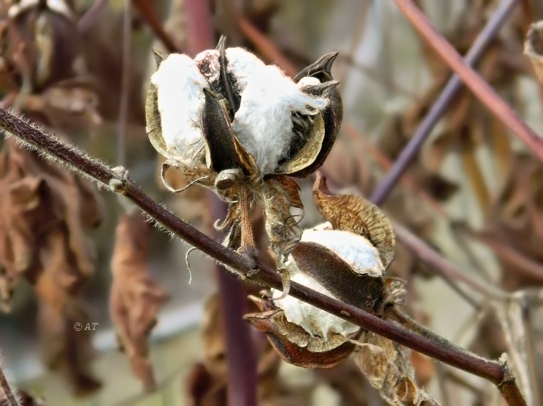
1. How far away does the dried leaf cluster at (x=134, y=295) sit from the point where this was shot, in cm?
28.9 cm.
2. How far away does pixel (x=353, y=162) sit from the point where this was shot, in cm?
40.2 cm.
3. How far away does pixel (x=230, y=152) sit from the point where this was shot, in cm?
17.3 cm.
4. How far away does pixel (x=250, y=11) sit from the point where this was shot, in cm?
40.6 cm.
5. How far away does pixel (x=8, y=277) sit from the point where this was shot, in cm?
28.5 cm.
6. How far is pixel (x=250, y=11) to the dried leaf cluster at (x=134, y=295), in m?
0.172 m.
